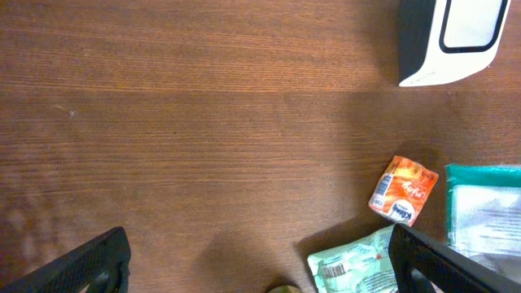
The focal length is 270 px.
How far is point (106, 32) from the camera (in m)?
0.282
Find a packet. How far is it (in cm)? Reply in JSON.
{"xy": [408, 181], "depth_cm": 32.1}
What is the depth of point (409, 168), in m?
0.322
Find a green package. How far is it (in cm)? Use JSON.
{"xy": [352, 268], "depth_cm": 30.9}
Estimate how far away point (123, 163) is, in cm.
28.7
